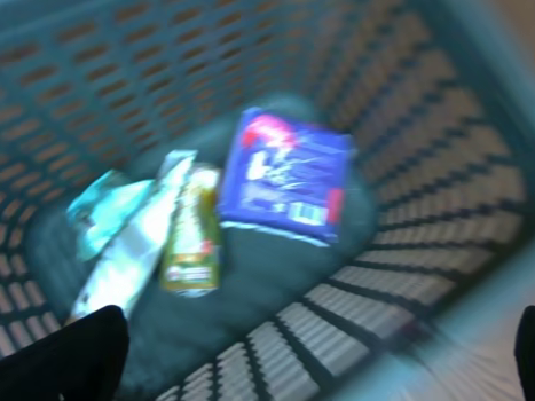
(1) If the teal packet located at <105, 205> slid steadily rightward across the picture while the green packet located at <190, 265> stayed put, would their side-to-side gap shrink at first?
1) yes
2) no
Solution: 1)
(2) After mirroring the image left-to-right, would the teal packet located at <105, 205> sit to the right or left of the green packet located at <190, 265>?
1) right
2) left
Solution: 1)
